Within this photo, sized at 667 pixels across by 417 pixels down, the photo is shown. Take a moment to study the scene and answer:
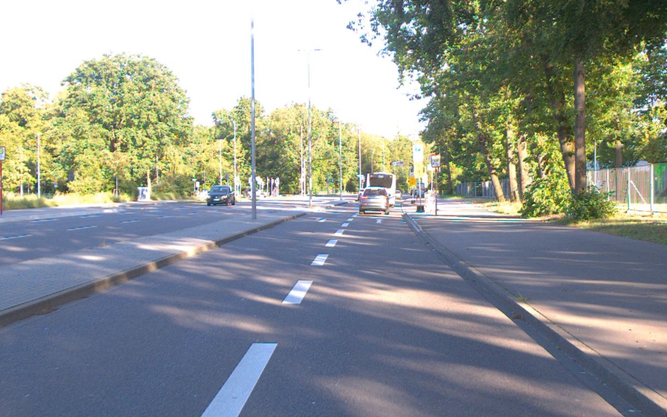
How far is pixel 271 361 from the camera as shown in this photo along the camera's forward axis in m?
7.62

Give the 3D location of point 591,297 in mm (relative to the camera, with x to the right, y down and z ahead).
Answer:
(3325, 1096, 10599)

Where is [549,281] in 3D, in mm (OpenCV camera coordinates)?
(3299, 1066, 12552)

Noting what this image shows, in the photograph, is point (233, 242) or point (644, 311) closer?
point (644, 311)

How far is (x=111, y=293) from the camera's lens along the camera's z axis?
39.8 feet

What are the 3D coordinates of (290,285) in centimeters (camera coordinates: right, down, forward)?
(-69, 117, 1330)

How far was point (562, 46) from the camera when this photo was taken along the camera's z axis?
62.9 feet

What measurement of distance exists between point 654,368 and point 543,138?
30.4 metres

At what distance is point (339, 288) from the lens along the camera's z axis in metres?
13.0

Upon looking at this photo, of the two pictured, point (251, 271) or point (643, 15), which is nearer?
point (251, 271)

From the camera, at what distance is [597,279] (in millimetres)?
12501

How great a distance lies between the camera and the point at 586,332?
824 centimetres

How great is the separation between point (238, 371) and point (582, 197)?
23852 mm

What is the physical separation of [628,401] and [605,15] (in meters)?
14.7

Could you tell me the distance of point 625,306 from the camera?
9.76m

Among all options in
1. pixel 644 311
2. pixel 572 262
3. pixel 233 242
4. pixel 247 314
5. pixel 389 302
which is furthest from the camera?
pixel 233 242

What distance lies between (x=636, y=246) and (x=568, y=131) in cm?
1429

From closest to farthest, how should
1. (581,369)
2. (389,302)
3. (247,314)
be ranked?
(581,369)
(247,314)
(389,302)

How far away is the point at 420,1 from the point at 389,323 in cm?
915

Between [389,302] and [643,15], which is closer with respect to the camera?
[389,302]

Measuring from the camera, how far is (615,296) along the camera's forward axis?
10.6 meters

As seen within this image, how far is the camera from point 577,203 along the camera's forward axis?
1140 inches

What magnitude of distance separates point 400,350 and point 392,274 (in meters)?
7.17
